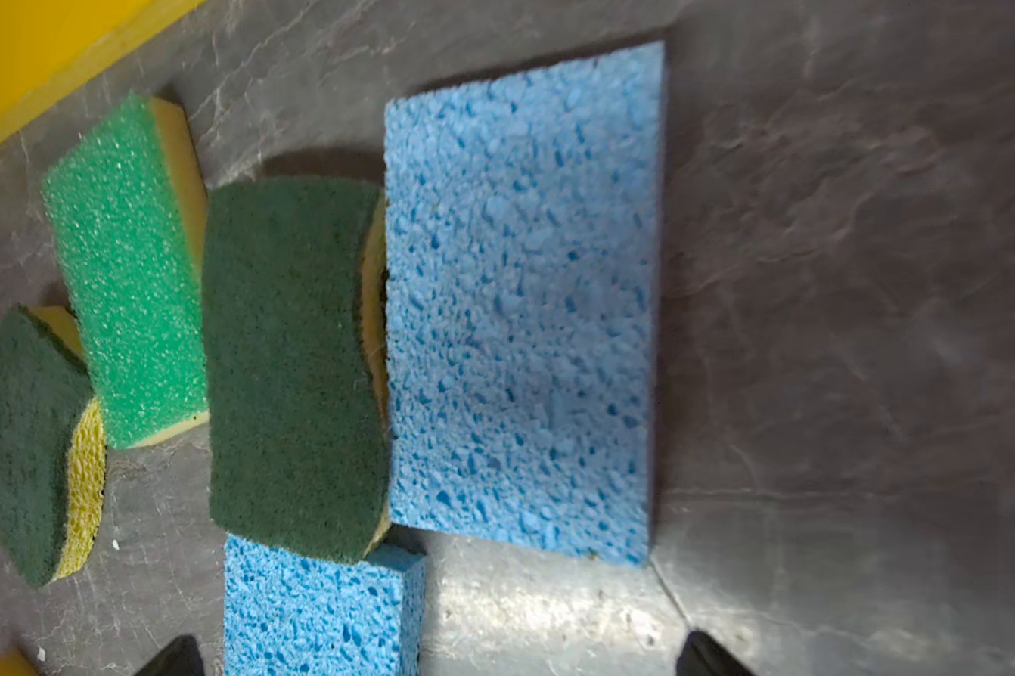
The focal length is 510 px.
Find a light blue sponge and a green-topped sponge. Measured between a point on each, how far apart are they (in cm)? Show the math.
Light blue sponge: at (525, 161), depth ≈ 13.3 cm
Green-topped sponge: at (35, 498), depth ≈ 23.4 cm
Gap in the image plane ≈ 23.1 cm
Depth gap = 23.4 - 13.3 = 10.1 cm
Straight-line distance = sqrt(gap in the image plane^2 + depth gap^2) = sqrt(23.1^2 + 10.1^2) = 25.2 cm
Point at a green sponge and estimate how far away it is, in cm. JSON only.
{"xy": [298, 234], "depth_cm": 15.6}
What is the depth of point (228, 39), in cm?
19.4
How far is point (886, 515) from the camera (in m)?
0.117
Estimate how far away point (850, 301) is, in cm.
11.7
